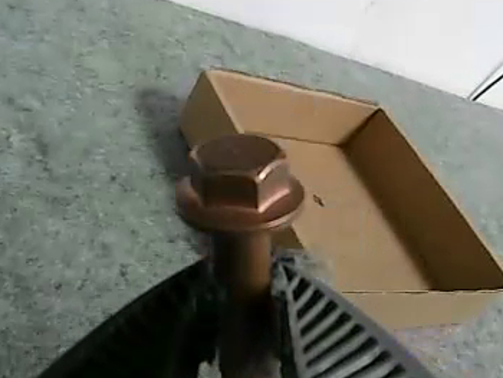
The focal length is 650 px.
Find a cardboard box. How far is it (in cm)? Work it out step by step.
Location: (395, 243)
Opposite edges: (235, 72), (462, 320)
Size in the image = √((462 - 235)² + (320 - 72)²) = 336 px
True size ≈ 18.8 cm
Depth = focal length · true size / size in the image = 650 · 18.8 / 336 = 36.4 cm
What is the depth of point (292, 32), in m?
0.556
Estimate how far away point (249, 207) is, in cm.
10.3
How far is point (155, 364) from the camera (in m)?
0.101
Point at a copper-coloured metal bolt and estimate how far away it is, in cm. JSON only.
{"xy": [239, 193], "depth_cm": 10.3}
